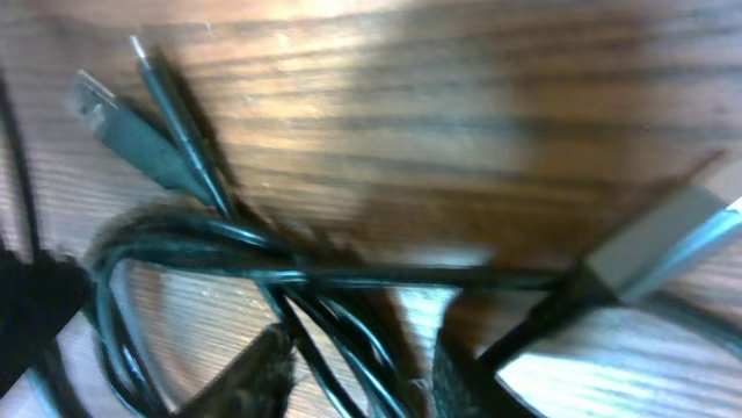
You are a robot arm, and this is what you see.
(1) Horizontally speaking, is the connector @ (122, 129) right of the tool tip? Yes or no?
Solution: no
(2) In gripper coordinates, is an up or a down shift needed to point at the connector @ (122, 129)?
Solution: up
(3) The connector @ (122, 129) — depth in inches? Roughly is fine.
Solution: ~4 inches
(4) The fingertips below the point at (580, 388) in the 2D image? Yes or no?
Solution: no
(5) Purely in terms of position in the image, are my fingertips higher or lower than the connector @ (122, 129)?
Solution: lower
